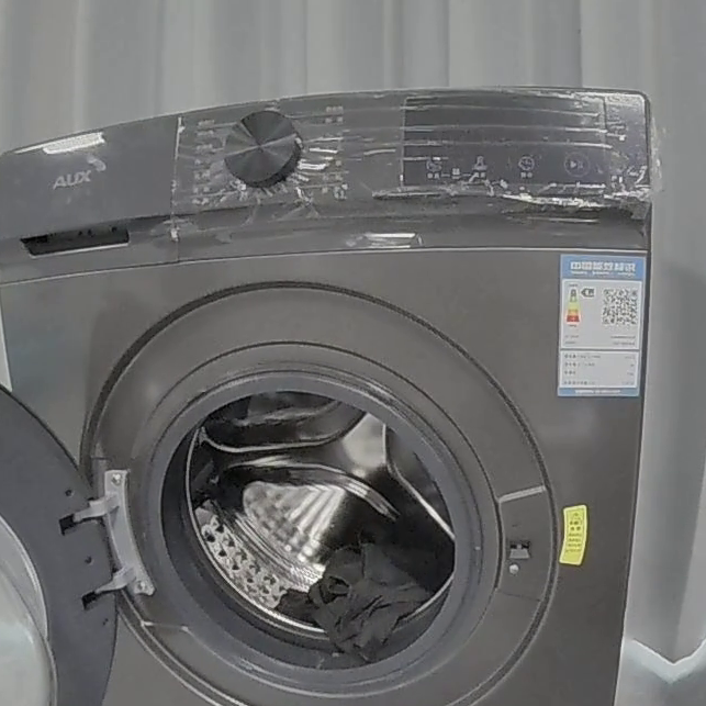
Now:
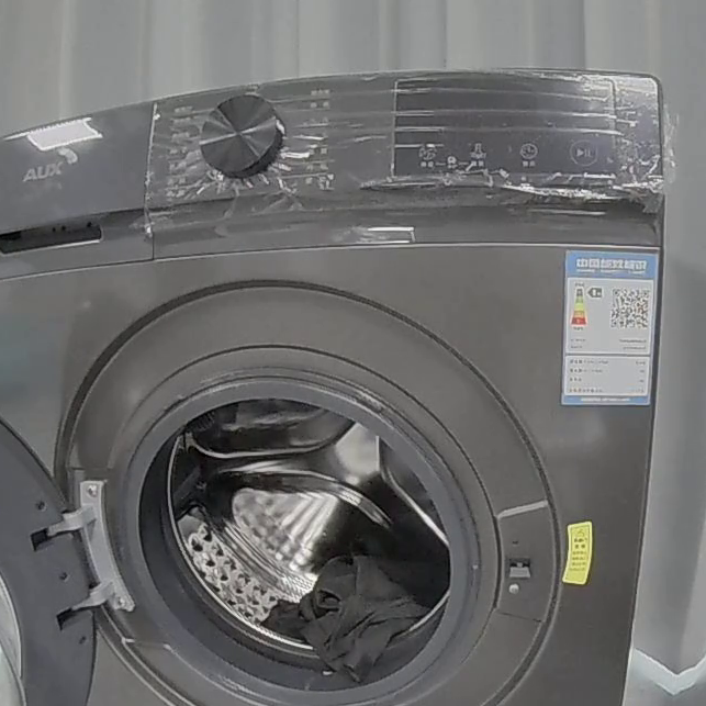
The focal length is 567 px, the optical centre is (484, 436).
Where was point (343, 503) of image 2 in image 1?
[349, 495]
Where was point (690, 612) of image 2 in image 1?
[684, 602]
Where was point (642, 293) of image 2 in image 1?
[631, 293]
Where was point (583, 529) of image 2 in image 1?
[578, 513]
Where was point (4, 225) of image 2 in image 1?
[33, 229]
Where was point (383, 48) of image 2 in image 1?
[387, 60]
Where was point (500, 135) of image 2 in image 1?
[500, 148]
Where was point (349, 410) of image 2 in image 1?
[361, 401]
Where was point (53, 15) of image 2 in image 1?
[67, 25]
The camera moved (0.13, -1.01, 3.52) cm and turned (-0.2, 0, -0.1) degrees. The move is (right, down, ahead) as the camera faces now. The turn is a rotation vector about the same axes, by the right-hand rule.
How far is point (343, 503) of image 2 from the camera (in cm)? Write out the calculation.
In image 1: (349, 495)
Lens distortion: small
Corrected for the turn = (349, 495) rotated by (0.2, 0, 0.1) degrees = (349, 493)
Parallax in y = 493 − 503 = -10 px
Pixels from centre = 493 − 436 = 57 px
Depth = (focal length × move down − pixels from centre × move ahead) / parallax = (567 × (-1.01) − 57 × 3.52) / (-10) = (-572.67 − 200.64) / (-10) = -773.31 / (-10) = 77.3 cm
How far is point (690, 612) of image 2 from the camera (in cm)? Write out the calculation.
In image 1: (684, 602)
Lens distortion: too large to triangulate
Depth ≈ 93.4 cm
